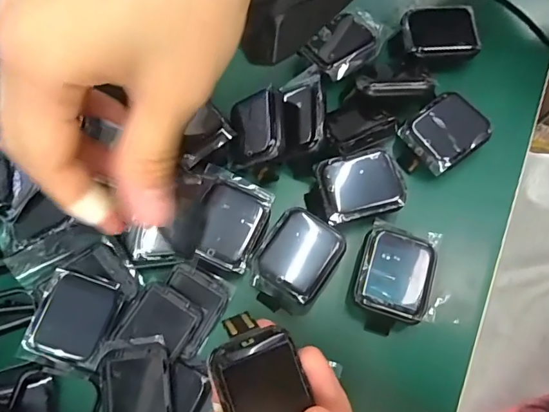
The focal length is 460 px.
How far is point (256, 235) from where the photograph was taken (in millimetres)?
230

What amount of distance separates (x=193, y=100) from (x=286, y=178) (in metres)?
0.109

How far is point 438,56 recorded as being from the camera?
0.882 ft

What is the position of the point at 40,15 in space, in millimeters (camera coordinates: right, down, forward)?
(-65, -53, 126)

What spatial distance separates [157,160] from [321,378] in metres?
0.102

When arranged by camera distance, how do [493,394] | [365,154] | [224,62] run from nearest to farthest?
[224,62], [365,154], [493,394]

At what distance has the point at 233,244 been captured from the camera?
22.6 cm

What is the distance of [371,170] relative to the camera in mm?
239

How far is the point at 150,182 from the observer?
16.7 cm

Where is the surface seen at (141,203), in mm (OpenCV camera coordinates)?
(-50, -1, 170)

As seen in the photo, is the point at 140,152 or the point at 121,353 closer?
the point at 140,152

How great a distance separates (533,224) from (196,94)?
1.137ft

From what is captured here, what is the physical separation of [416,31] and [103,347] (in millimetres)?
244

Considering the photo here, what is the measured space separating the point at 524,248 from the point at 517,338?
80 mm

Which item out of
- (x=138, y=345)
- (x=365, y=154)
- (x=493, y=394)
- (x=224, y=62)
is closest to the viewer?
(x=224, y=62)

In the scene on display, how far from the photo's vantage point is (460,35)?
0.268m

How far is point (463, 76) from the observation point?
0.955 feet

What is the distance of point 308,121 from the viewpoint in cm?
24.8

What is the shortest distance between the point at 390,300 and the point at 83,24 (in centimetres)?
17.0

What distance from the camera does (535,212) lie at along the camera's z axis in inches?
15.20

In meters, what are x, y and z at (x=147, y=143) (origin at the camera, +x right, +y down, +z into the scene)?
(-0.044, -0.022, 0.160)

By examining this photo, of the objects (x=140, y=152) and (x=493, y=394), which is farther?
(x=493, y=394)

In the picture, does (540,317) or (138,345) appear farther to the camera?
(540,317)
